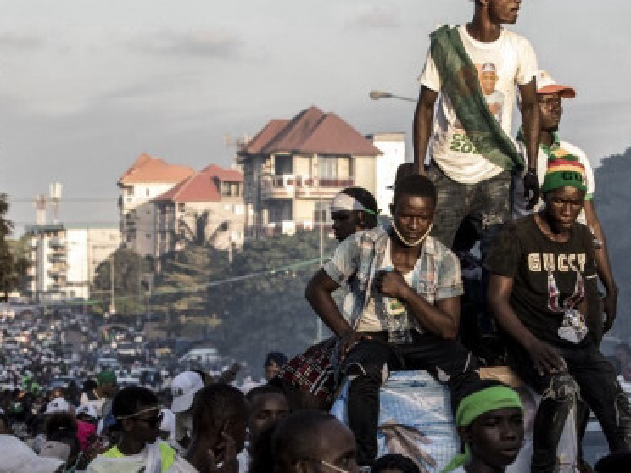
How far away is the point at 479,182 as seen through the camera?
1011cm

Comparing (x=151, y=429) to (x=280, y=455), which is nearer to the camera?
(x=280, y=455)

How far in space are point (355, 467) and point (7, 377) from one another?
69.7m

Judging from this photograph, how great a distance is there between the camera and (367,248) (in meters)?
9.08

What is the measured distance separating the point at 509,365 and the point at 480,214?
1251 millimetres

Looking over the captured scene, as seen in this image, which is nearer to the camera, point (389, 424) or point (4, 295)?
point (389, 424)

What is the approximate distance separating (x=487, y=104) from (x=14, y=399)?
2289 centimetres

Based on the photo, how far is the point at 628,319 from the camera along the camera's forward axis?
207 feet

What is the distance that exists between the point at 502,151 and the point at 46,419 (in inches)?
242

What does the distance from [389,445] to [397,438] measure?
0.06 metres

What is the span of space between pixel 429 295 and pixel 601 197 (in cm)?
6525

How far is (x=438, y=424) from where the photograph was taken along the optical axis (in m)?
8.79

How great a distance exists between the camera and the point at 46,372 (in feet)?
262

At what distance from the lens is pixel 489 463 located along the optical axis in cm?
660

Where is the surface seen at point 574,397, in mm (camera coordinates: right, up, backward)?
(1232, -768, -8628)

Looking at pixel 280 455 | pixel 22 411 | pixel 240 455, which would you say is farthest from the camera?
pixel 22 411

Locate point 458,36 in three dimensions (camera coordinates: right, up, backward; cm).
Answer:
(80, 112, -1015)

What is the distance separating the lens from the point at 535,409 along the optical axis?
901 cm

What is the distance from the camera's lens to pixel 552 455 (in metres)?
8.52

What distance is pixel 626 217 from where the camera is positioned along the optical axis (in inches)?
2665

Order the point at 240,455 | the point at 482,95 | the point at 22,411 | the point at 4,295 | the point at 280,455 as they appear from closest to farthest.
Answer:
1. the point at 280,455
2. the point at 240,455
3. the point at 482,95
4. the point at 22,411
5. the point at 4,295

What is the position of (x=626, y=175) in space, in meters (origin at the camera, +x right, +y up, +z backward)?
(12.98, 2.55, -75.56)
